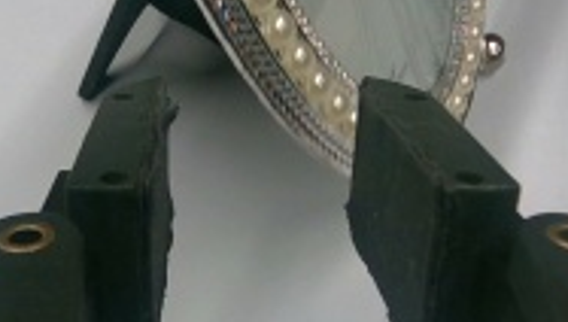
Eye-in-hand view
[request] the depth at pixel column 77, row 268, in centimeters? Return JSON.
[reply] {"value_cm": 7.1}
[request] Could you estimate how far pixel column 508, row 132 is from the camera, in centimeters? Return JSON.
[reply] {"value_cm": 20.1}
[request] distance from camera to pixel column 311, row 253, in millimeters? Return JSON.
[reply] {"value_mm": 181}
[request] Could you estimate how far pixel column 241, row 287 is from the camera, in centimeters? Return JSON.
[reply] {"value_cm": 17.6}
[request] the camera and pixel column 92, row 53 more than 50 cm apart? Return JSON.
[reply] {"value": false}
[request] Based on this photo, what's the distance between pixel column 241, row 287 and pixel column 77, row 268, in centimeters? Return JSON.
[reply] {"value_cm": 10.8}
